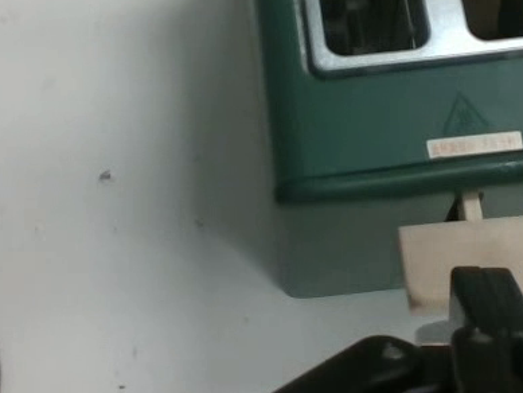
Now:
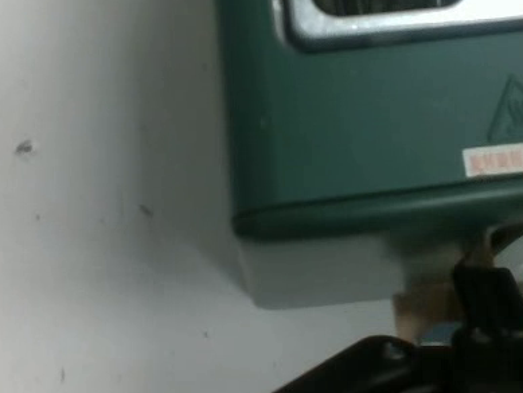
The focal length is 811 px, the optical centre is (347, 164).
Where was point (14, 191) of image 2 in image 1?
[96, 209]
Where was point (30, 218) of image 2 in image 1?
[109, 230]
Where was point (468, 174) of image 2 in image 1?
[430, 156]
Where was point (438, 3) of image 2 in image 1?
[413, 47]
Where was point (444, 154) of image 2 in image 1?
[414, 143]
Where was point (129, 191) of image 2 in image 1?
[186, 209]
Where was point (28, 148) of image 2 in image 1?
[108, 176]
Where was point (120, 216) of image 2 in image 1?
[179, 228]
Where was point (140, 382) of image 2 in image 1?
[195, 357]
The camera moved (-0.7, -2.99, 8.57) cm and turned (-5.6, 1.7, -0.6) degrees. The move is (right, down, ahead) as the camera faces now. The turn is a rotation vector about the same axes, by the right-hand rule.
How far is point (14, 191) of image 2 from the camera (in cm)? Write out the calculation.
Match in image 1: (96, 209)
Lens distortion: small
Corrected for the turn = (96, 209) rotated by (5.6, -1.7, 0.6) degrees = (69, 127)
Disparity in y = 127 - 191 = -64 px
Pixels from centre = 127 - 164 = -37 px
Depth = (focal length * move down - pixels from centre * move ahead) / disparity = (811 * (-2.99) - (-37) * 8.57) / (-64) = (-2424.89 - (-317.09)) / (-64) = -2107.8 / (-64) = 32.9 cm
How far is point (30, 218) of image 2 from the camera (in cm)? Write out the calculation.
Match in image 1: (109, 230)
Lens distortion: small
Corrected for the turn = (109, 230) rotated by (5.6, -1.7, 0.6) degrees = (83, 148)
Disparity in y = 148 - 218 = -70 px
Pixels from centre = 148 - 164 = -16 px
Depth = (focal length * move down - pixels from centre * move ahead) / disparity = (811 * (-2.99) - (-16) * 8.57) / (-70) = (-2424.89 - (-137.12)) / (-70) = -2287.77 / (-70) = 32.7 cm
